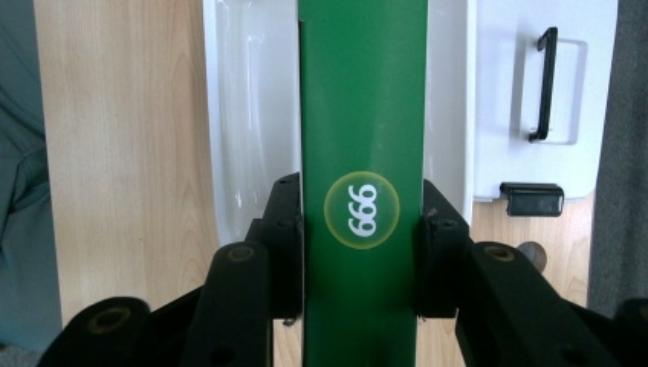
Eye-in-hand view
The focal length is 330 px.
Q1. Work out how far the spot at <512, 22> is from the green box seen at <364, 98>.
A1. Roughly 34.6cm.

Q2. Between the black latch seen at <532, 199> and the green box seen at <364, 98>, what's closest to the camera?
A2. The green box.

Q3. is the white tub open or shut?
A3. it's open, since you can see its inside on both sides of the green item.

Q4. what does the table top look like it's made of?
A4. it looks like light wood or a wood-look laminate.

Q5. How far away does the white tub seen at <249, 115> sit from the point where this was shot?
A5. Roughly 33.3cm.

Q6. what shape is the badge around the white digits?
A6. it's a circle.

